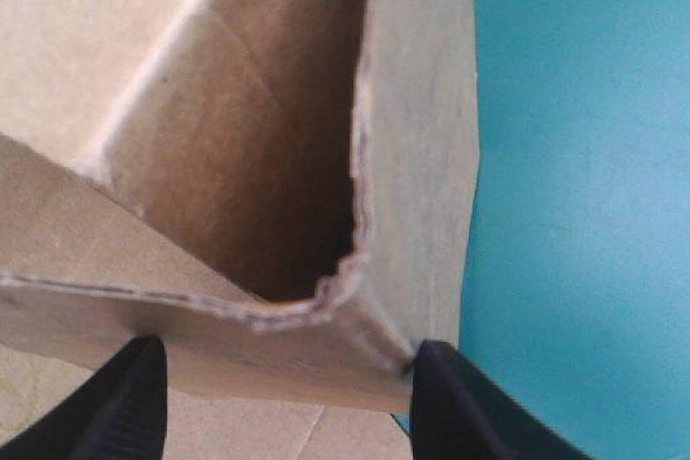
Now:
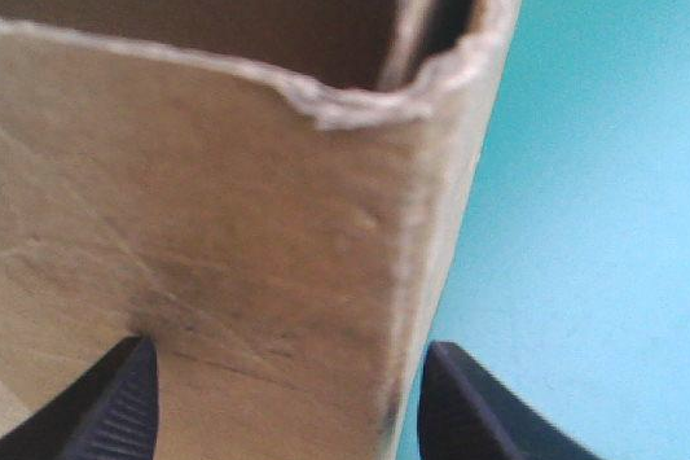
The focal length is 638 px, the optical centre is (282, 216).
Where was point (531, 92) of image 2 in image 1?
out of view
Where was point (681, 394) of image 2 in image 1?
out of view
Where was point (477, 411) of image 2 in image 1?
on the gripper
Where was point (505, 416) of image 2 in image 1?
on the gripper
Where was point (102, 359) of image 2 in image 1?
on the gripper
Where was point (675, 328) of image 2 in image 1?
out of view
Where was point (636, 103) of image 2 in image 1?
out of view
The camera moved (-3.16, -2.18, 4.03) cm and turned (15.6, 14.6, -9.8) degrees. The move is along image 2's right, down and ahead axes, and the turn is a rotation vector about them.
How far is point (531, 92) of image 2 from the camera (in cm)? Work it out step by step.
Match in image 1: out of view, so can't triangulate
Depth ≈ 26.9 cm
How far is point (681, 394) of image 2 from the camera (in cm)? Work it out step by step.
Match in image 1: out of view, so can't triangulate
Depth ≈ 21.2 cm
